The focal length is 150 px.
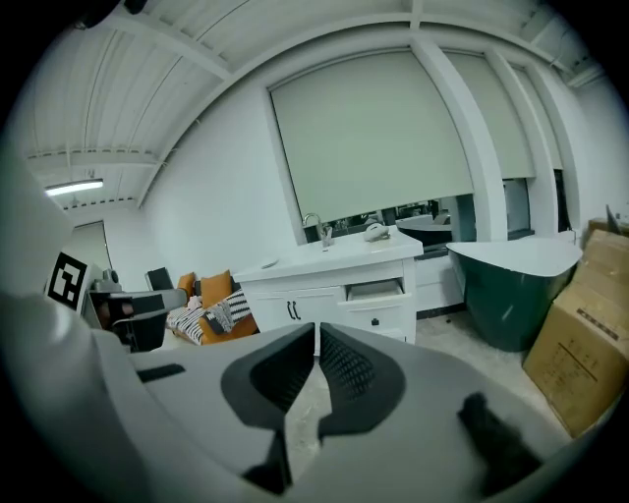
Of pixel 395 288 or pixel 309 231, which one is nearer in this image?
pixel 395 288

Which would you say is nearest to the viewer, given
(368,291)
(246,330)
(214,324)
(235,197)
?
(368,291)

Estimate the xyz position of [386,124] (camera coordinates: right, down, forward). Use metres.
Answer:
(0.595, -1.077, 0.965)

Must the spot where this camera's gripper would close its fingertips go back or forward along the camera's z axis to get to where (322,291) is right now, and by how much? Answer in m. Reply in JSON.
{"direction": "forward", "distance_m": 0.627}

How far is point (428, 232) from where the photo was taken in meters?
1.334

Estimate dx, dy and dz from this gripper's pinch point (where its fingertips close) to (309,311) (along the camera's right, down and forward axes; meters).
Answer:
(-0.035, 0.289, 0.687)

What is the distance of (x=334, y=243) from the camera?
3.570 feet

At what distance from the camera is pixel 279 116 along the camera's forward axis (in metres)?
1.209

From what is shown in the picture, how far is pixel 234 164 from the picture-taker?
1280mm

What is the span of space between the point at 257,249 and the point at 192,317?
43.29 inches

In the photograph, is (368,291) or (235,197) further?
(235,197)

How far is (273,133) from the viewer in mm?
1167

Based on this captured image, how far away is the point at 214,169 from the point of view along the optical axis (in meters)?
1.375

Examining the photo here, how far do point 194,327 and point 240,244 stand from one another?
95.5 centimetres

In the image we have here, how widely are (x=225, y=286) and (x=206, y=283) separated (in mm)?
323

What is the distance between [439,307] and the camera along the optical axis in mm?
990

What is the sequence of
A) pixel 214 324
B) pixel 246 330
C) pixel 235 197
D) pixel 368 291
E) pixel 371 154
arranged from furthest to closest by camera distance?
pixel 235 197
pixel 246 330
pixel 371 154
pixel 214 324
pixel 368 291

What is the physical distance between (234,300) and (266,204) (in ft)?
2.900

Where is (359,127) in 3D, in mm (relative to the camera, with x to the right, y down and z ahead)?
(368, -1071, 1040)

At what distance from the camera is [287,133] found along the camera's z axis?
1236 mm

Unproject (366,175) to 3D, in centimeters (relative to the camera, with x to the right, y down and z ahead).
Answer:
(41.5, -63.4, 113.4)

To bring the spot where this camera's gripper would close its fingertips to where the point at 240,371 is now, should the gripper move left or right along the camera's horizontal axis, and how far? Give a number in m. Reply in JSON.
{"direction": "left", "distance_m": 0.025}

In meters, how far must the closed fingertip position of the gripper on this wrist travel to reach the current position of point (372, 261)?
0.540

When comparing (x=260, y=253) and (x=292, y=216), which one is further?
(x=260, y=253)

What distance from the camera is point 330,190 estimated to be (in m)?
1.253

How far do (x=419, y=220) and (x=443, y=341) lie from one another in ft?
3.666

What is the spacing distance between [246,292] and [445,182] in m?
1.751
